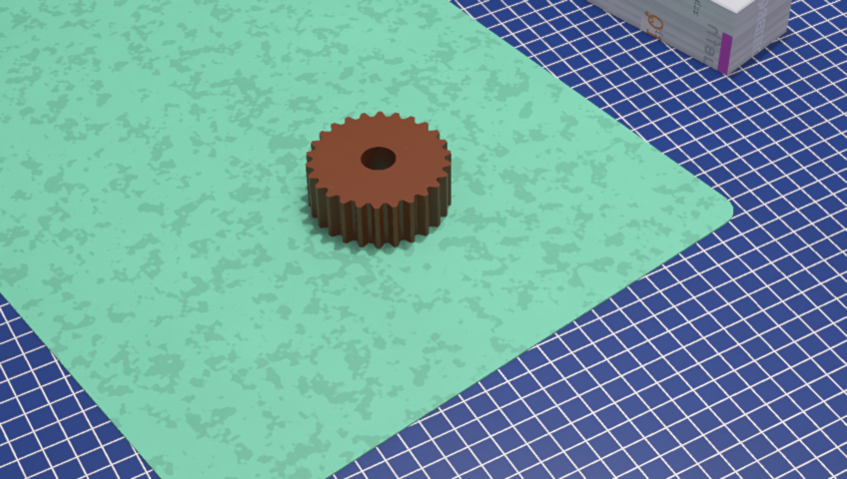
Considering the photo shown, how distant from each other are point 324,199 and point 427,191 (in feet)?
0.141

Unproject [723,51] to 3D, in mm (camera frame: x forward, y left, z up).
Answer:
(732, -138, 86)

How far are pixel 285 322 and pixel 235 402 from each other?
4.4 centimetres

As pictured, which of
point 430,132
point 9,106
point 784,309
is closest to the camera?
point 784,309

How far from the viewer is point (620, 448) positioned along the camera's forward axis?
0.585 m

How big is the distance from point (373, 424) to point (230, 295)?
89 millimetres

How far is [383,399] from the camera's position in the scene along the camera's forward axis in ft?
1.976

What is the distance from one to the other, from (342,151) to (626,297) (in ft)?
0.439

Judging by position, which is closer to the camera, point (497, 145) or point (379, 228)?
point (379, 228)

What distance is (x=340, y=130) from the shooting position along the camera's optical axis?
67.9 cm

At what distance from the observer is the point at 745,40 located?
2.409 feet

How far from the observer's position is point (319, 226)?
2.197 ft

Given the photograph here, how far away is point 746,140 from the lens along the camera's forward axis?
70.7cm

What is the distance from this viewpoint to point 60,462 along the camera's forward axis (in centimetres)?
58.4

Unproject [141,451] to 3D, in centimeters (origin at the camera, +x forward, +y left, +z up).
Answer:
(58.6, 10.4, -7.8)

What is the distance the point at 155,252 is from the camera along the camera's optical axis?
660 millimetres

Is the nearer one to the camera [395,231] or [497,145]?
[395,231]
